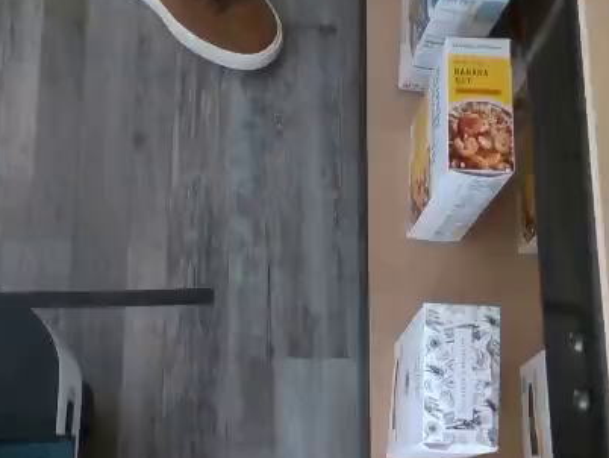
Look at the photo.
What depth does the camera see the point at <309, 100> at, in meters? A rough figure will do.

1.02

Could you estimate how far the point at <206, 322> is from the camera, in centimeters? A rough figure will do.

95

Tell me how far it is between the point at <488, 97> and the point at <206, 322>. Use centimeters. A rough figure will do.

41

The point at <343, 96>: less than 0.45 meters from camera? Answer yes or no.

no

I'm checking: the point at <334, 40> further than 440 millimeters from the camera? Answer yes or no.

yes

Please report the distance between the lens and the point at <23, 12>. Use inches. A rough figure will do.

41

